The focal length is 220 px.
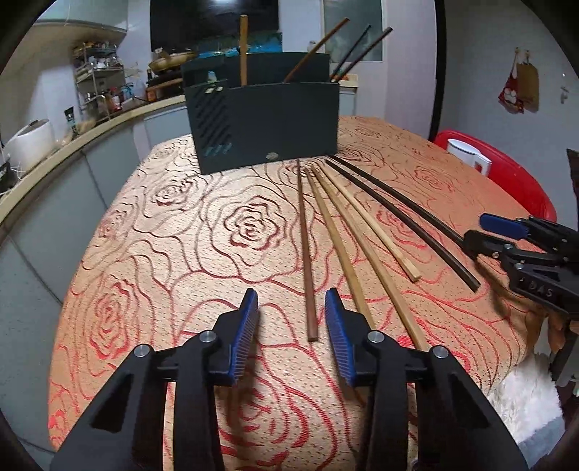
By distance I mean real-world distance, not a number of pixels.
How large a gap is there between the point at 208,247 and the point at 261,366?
0.354ft

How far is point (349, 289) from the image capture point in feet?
0.470

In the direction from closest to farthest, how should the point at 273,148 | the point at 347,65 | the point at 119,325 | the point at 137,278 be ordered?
the point at 119,325
the point at 137,278
the point at 273,148
the point at 347,65

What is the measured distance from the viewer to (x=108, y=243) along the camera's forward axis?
0.615ft

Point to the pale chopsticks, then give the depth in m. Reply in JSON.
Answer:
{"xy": [371, 223], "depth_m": 0.188}

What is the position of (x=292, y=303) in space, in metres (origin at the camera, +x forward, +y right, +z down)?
(0.137, 0.002, 0.039)

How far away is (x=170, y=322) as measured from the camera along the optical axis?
0.411ft

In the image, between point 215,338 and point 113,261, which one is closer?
point 215,338

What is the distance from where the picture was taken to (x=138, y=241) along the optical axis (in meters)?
0.187

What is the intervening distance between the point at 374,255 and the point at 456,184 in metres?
0.236

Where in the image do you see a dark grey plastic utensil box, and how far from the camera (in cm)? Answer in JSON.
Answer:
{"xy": [266, 125], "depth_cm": 26.7}

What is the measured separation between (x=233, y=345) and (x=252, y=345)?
4.6cm

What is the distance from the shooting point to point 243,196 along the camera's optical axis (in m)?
0.237

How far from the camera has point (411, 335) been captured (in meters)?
0.111

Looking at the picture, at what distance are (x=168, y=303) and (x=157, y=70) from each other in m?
1.359

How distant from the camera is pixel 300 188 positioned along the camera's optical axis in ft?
0.794

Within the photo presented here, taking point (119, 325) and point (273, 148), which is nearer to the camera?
point (119, 325)

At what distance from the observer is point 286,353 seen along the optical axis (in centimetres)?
11.3

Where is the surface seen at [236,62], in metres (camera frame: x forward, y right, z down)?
(0.227, -0.071, -0.243)
